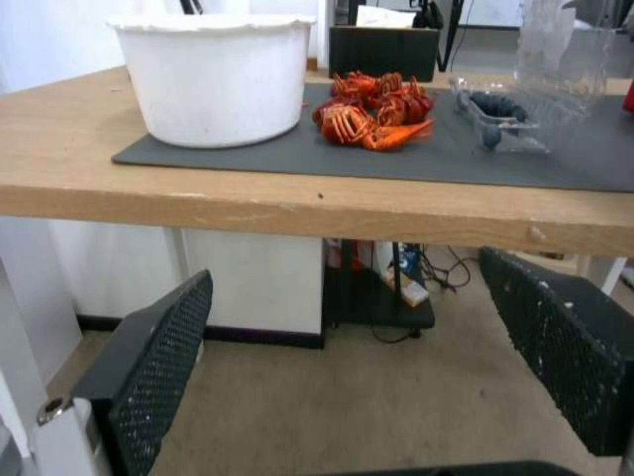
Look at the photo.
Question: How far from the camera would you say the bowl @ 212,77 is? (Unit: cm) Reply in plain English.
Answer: Around 31.0 cm.

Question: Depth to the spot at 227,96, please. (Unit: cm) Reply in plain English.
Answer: Its depth is about 32.2 cm.

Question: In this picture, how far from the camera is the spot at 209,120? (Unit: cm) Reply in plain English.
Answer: Approximately 33.3 cm.

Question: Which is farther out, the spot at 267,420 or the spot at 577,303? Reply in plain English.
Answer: The spot at 267,420 is farther.

